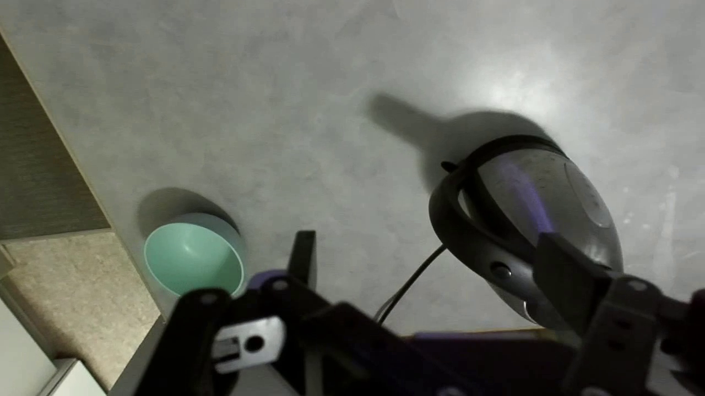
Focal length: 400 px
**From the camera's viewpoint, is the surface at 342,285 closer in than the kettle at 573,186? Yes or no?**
no

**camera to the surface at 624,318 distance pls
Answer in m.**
0.094

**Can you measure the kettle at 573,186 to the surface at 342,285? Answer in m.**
0.394

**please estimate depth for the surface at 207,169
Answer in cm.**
59.8

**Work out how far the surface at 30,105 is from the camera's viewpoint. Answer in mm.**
1387

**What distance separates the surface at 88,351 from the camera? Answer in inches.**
82.2

